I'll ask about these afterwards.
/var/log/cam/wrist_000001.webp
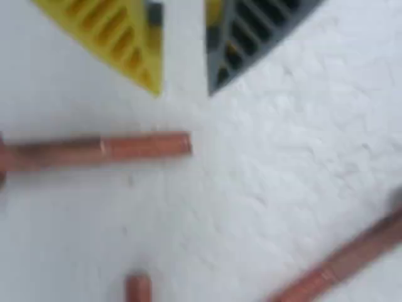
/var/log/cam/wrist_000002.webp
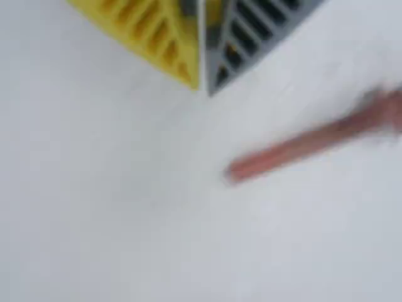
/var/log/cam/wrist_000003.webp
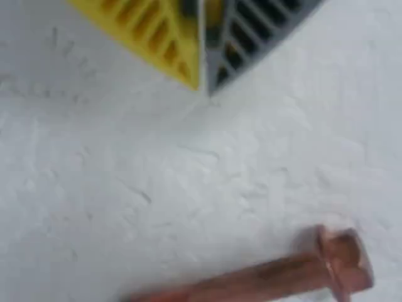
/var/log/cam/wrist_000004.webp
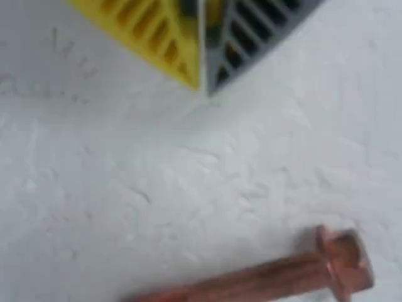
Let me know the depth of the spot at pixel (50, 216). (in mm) 147
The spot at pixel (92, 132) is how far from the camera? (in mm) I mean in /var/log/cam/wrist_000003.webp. 148
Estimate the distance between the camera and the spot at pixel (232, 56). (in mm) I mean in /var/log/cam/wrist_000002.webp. 99
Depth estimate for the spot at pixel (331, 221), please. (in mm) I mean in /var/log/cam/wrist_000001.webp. 196
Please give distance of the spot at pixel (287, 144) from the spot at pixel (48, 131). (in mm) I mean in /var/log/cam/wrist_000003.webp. 123
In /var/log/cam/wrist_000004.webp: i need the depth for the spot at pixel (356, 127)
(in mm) 143
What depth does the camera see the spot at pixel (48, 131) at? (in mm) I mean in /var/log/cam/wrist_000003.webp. 149
